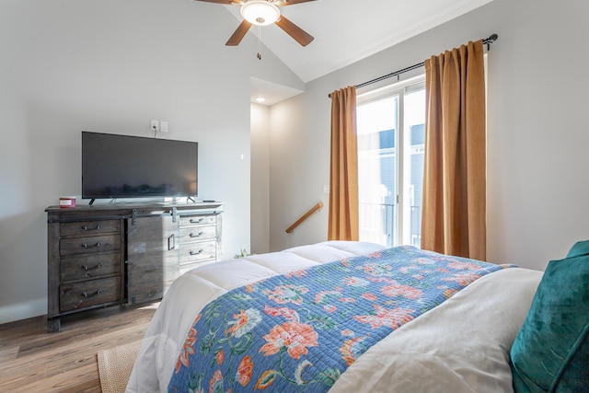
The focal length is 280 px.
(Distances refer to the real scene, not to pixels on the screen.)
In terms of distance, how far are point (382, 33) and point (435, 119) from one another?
3.85 feet

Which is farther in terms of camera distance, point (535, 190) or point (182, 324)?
point (535, 190)

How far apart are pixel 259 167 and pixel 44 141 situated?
9.13 ft

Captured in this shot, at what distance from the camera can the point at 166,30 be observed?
3.17 m

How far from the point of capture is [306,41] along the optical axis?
2.44 metres

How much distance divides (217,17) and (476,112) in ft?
10.2

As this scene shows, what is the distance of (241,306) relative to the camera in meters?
0.98

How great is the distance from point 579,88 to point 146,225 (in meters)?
3.54

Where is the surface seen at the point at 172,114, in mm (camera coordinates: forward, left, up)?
(3234, 1394, 936)

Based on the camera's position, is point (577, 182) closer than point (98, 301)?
Yes

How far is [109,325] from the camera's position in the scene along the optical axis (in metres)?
2.36

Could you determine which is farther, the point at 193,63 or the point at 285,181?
the point at 285,181

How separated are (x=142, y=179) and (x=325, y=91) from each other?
8.45 feet

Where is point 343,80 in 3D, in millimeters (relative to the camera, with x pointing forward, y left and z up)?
(3668, -638, 1503)

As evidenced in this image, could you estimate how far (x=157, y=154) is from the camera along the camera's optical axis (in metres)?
2.93

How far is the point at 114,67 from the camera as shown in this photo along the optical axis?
2875 mm

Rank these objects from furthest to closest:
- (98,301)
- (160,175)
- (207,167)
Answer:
(207,167), (160,175), (98,301)

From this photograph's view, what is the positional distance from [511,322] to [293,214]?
12.2ft

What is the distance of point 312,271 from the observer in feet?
4.43

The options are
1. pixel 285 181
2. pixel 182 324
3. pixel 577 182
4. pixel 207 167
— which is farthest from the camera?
pixel 285 181

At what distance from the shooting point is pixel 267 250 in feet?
16.3

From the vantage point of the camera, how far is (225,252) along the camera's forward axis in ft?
12.0

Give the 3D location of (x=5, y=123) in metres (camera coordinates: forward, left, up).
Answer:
(2.42, 2.47, 0.62)
